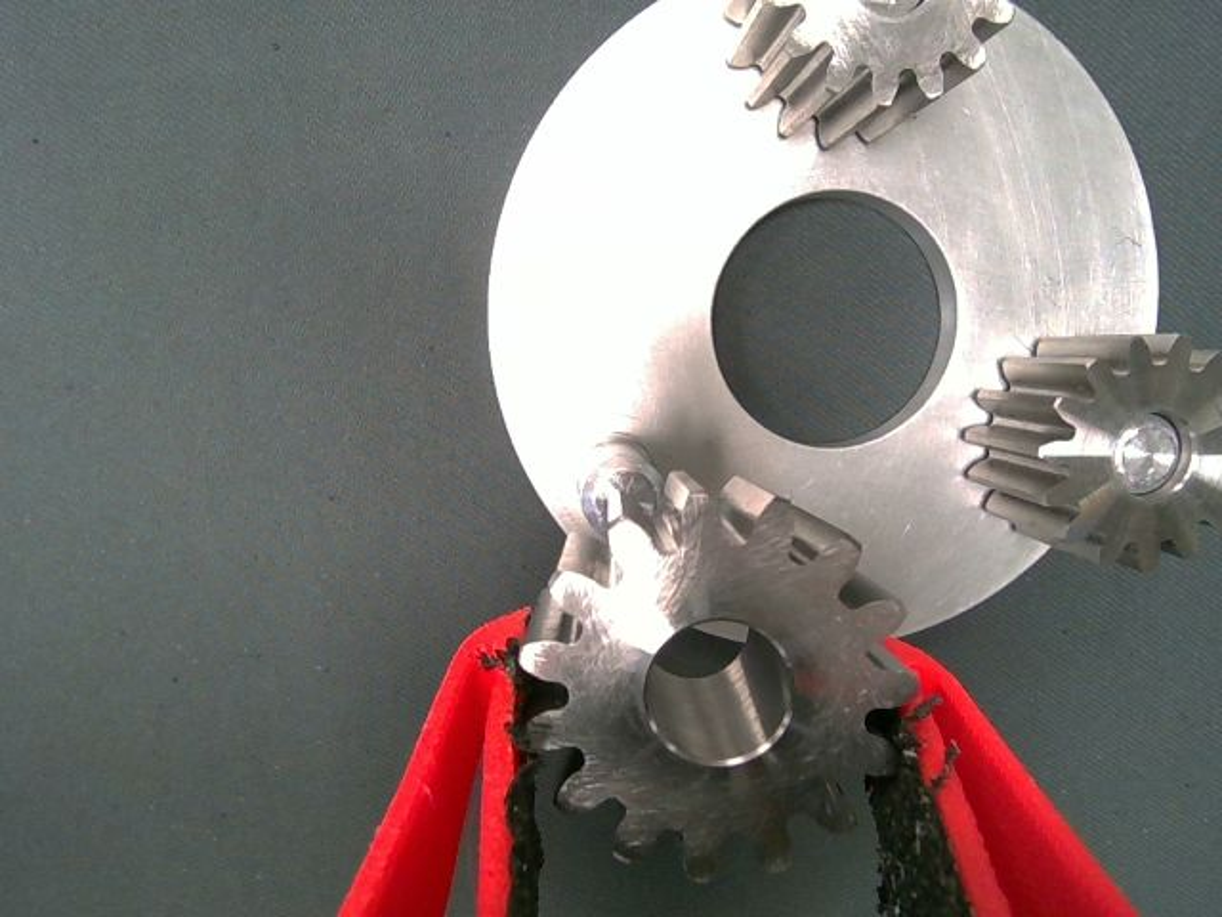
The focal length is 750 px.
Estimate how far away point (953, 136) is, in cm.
14.8
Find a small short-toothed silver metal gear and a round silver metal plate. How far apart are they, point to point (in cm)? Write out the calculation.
Small short-toothed silver metal gear: at (1100, 440), depth ~ 13.1 cm
Round silver metal plate: at (646, 172), depth ~ 14.3 cm
Gap across the image ~ 9.6 cm
Depth gap = 14.3 - 13.1 = 1.2 cm
Straight-line distance = sqrt(gap across the image**2 + depth gap**2) = sqrt(9.6**2 + 1.2**2) = 9.7 cm
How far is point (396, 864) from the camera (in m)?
0.06
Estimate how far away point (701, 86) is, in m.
0.14
